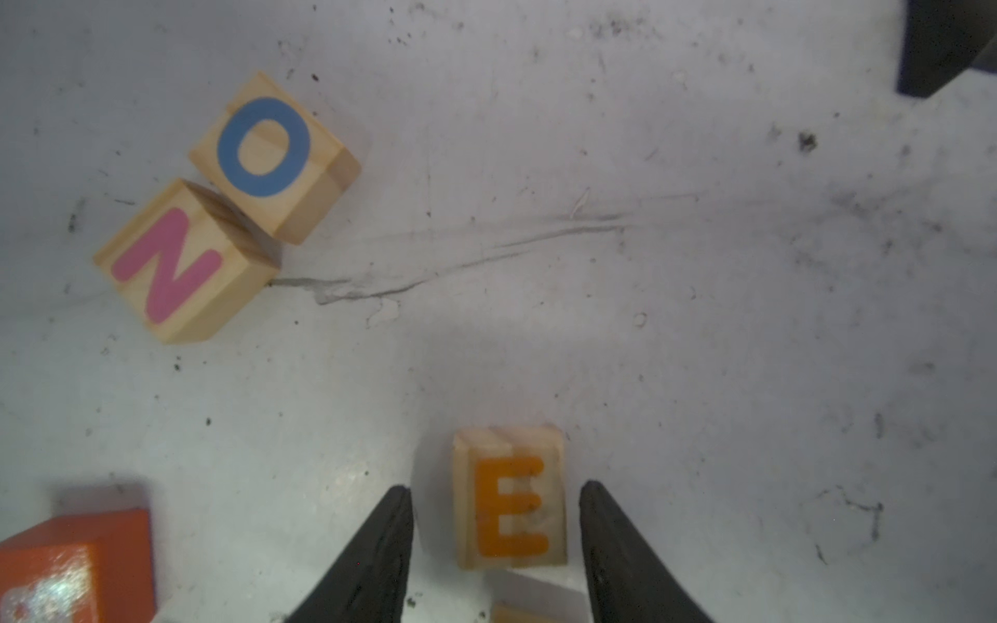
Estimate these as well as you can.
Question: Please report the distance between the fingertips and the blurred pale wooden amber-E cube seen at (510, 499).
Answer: Around 0.7 centimetres, I'd say.

